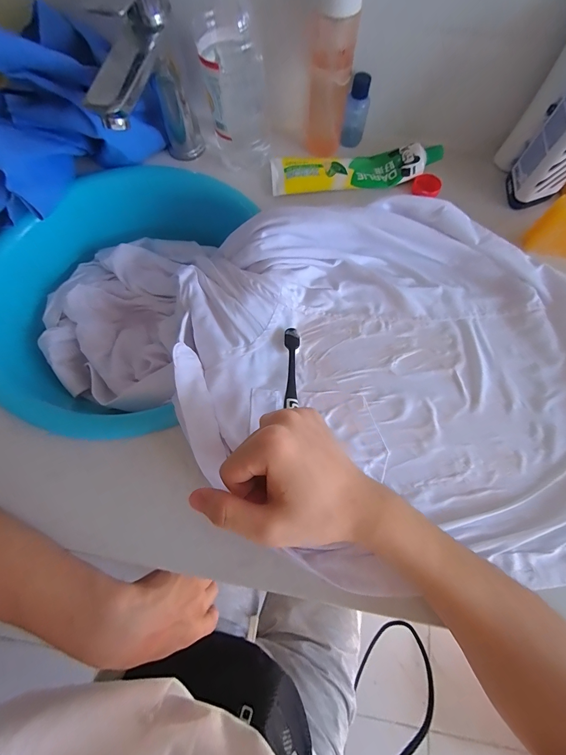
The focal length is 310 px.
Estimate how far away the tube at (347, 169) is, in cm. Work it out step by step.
Endpoints: (271, 176), (443, 157)
True size ≈ 21.3 cm
Apparent size = √((443 - 271)² + (176 - 157)²) = 173 px
Distance from the camera = focal length · true size / apparent size = 310 · 21.3 / 173 = 38.2 cm
